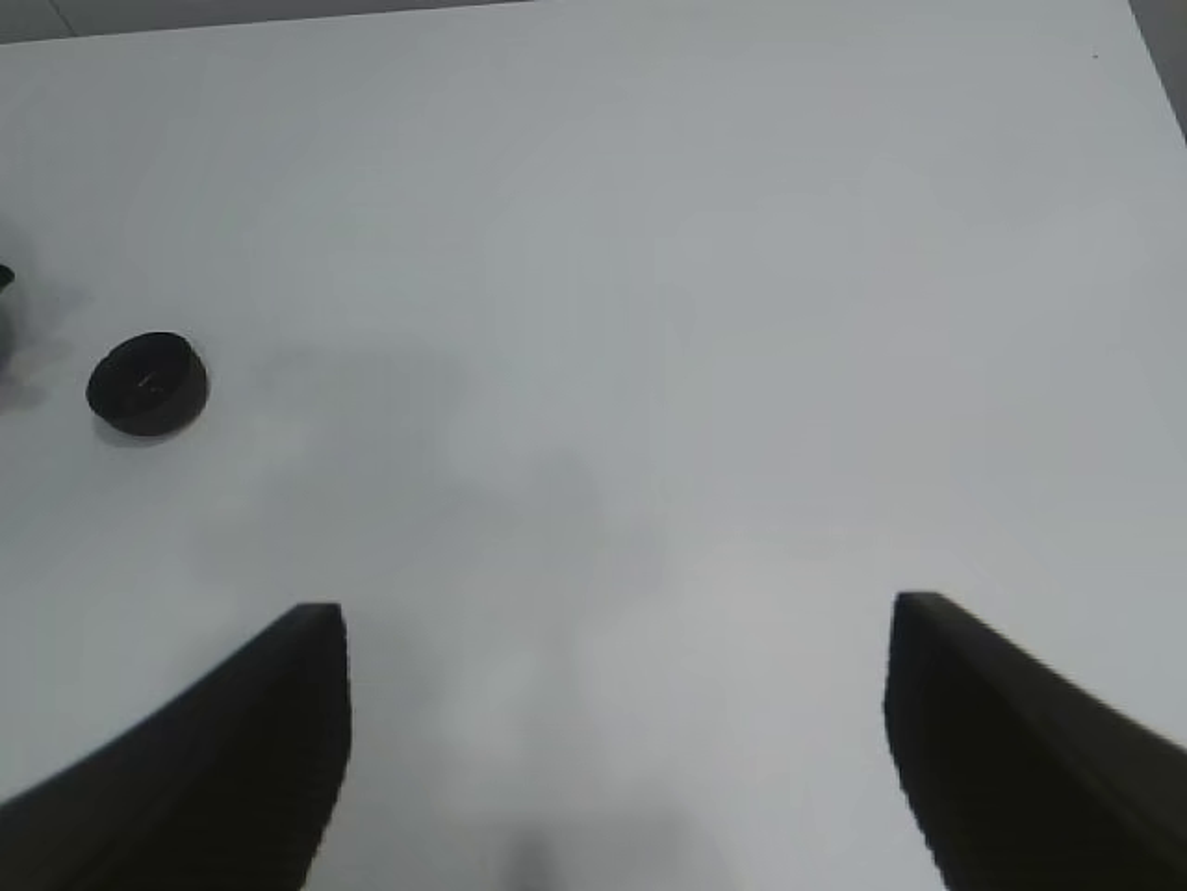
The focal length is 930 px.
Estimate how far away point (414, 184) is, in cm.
50.7
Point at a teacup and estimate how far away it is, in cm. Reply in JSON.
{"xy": [147, 385], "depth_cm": 42.1}
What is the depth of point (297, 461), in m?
0.412
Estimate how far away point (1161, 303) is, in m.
0.422
